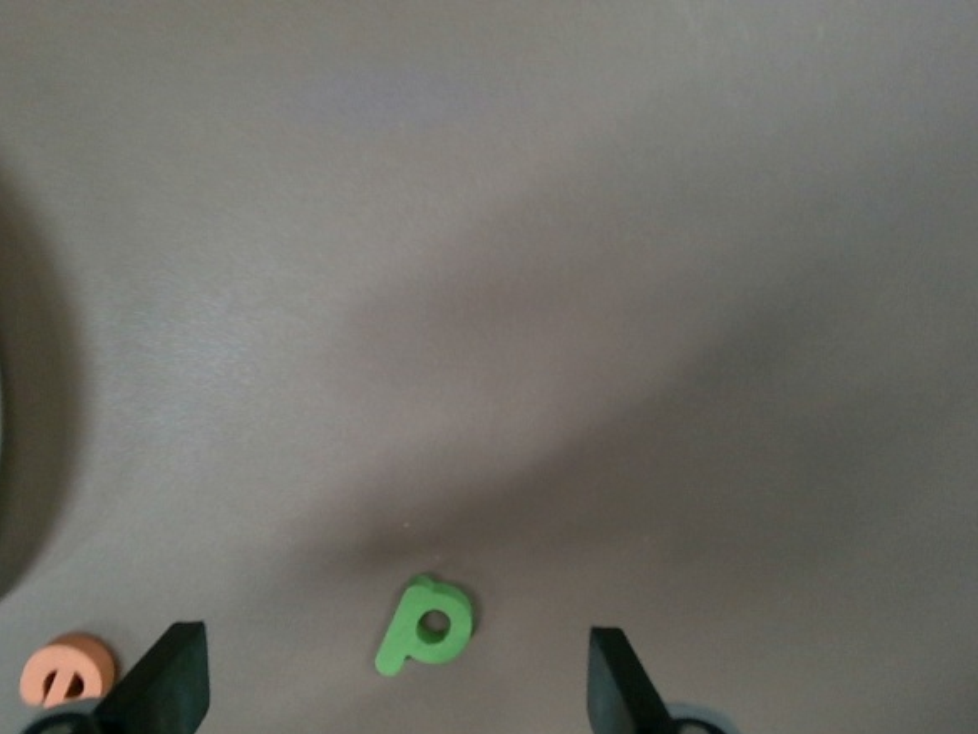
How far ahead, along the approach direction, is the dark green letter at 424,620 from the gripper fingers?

42 millimetres

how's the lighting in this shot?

dim, with soft shadows

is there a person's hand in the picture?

no, there's no hand in view.

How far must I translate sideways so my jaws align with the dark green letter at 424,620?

4 millimetres right

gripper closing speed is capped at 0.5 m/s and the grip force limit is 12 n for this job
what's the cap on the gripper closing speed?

0.5 m/s

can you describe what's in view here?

a plain greyish-brown surface fills most of the view, with a green letter that looks like a p near the bottom and a rounded orange piece in the lower left corner. two dark gripper fingers poke in from the bottom edge. there's a soft shadow across the surface and a dark curved shape at the left edge.

